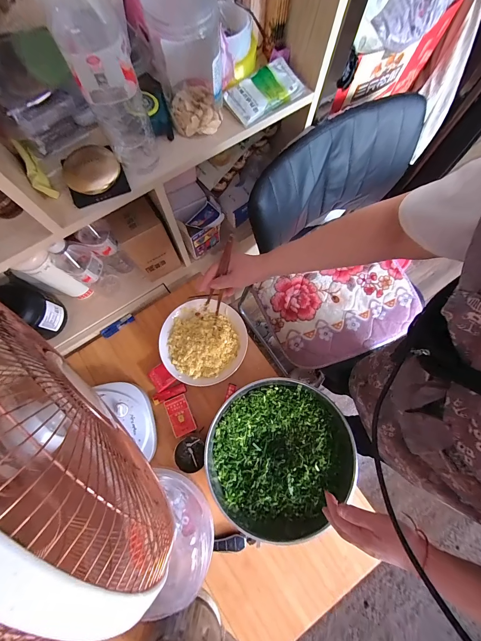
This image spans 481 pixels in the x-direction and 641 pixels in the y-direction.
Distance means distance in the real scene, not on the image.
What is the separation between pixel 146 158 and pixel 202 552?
2.189ft

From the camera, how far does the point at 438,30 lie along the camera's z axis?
0.553 metres

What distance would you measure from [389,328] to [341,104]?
1.952 feet

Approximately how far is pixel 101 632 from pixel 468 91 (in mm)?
1186

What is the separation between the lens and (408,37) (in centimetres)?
46.9

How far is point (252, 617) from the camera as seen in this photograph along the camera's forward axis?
0.550 m

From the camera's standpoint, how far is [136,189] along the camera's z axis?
39.7 cm

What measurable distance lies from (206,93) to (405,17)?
383mm

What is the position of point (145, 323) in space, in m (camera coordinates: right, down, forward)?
(-0.248, 0.008, 0.680)

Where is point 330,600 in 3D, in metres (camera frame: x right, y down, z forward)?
(0.188, 0.586, 0.547)

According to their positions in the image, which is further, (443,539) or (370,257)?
(443,539)

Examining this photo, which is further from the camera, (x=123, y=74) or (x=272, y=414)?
(x=272, y=414)

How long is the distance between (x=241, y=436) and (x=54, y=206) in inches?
21.62

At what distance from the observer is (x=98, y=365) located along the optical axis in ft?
2.166

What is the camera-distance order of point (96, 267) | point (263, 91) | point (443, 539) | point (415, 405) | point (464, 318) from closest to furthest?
point (464, 318) < point (415, 405) < point (263, 91) < point (96, 267) < point (443, 539)

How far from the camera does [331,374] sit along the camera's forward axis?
31.63 inches

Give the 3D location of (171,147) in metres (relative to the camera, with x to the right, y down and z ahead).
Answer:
(-0.109, -0.274, 0.414)

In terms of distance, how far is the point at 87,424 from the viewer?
0.283 metres

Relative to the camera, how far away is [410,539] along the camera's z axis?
1.095 ft

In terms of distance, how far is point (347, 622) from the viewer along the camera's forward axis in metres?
1.041

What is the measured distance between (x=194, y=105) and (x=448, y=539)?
67.80 inches

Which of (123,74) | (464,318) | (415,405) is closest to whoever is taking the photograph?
(464,318)

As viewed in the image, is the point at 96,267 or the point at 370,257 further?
the point at 96,267
